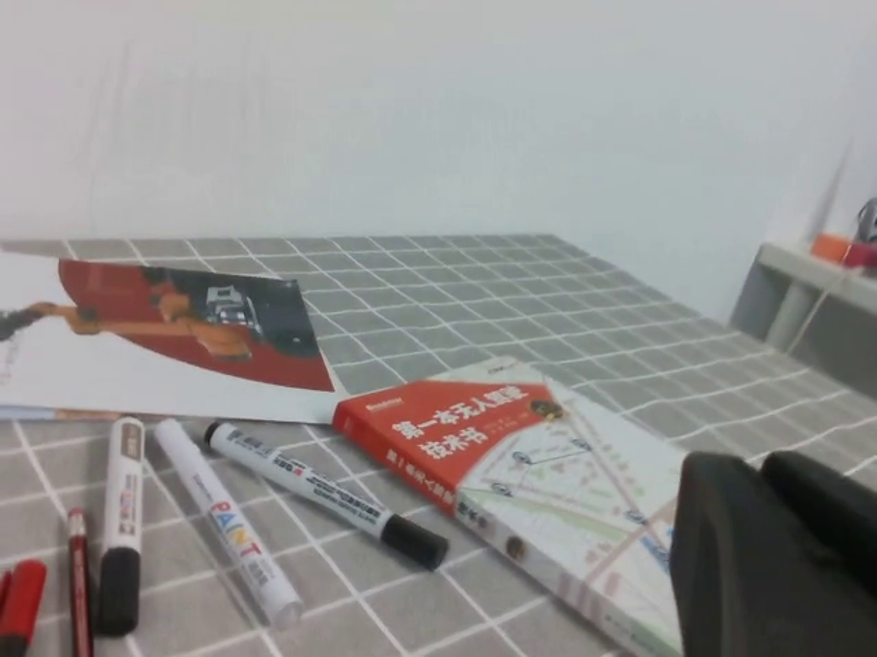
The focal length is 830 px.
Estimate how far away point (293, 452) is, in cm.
46.9
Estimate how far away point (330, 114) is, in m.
0.782
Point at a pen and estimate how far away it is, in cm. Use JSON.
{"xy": [393, 530], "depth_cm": 40.5}
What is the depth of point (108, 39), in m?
0.631
